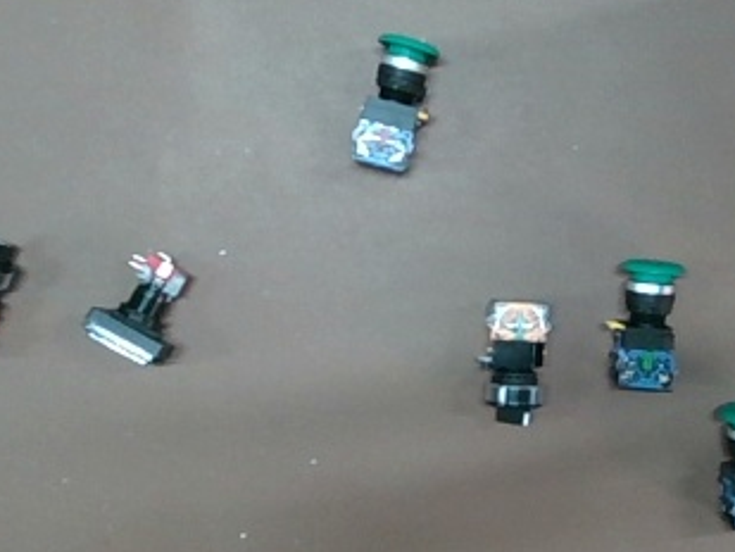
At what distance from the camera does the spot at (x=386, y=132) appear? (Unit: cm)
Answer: 55.4 cm.
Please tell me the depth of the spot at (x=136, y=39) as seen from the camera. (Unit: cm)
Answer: 58.7 cm.
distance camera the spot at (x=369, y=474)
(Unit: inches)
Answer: 23.2 in.
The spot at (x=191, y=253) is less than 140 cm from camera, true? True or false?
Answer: True.
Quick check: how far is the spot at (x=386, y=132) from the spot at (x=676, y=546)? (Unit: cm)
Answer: 32.1 cm.
